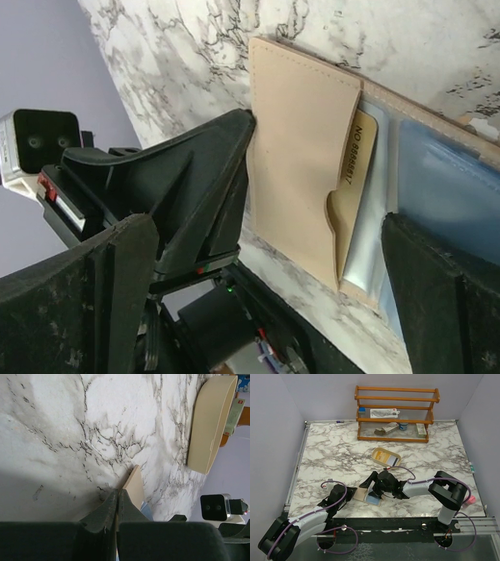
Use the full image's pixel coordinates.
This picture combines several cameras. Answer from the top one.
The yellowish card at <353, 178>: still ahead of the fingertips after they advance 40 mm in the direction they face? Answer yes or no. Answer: No.
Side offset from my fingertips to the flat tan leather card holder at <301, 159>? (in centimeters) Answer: right: 1.3
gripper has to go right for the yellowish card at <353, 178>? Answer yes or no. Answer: Yes.
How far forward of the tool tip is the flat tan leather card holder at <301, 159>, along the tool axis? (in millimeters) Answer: 32
